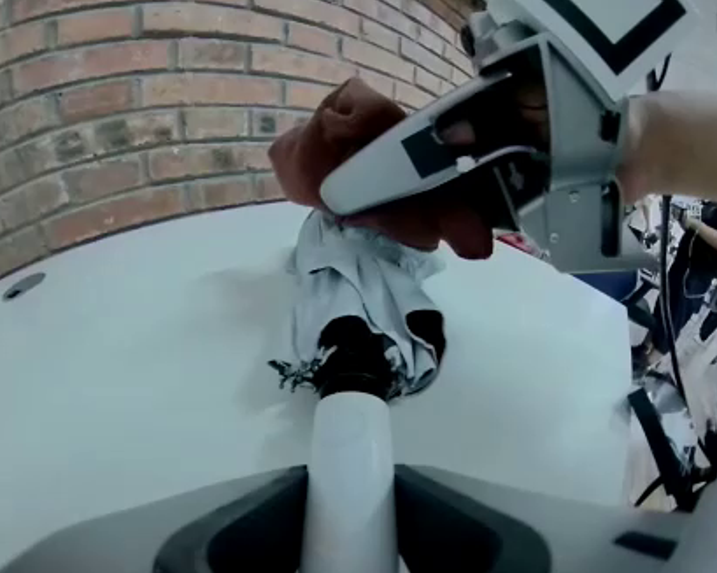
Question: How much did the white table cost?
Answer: Can't tell from the photo.

Question: Where along the depth axis is point (388, 346), counting from the camera?
Answer: 12.5 centimetres

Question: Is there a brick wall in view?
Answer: Yes, there is.

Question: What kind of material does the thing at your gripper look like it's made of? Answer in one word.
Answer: Fabric

Question: does the spot at (358, 291) sit further than 10 centimetres away from the lens
Answer yes or no.
Answer: Yes

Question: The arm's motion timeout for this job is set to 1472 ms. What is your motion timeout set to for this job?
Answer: 1472 ms

Question: Between the spot at (358, 291) and the spot at (335, 134), how far is it?
Answer: 8.4 centimetres

